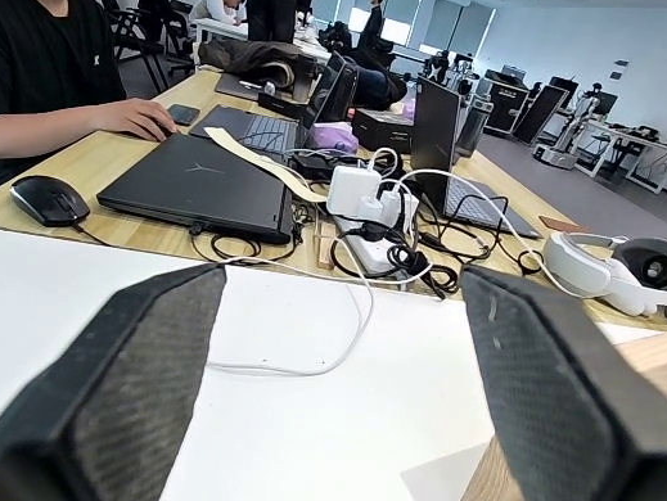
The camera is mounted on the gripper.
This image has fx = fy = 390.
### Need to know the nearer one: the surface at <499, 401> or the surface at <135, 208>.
surface at <499, 401>

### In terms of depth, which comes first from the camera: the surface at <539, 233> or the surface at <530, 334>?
surface at <530, 334>

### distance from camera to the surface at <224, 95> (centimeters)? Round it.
138

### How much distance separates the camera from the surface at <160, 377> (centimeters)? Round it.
7

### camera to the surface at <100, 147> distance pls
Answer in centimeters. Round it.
75

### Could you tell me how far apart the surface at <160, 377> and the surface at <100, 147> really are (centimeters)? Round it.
82

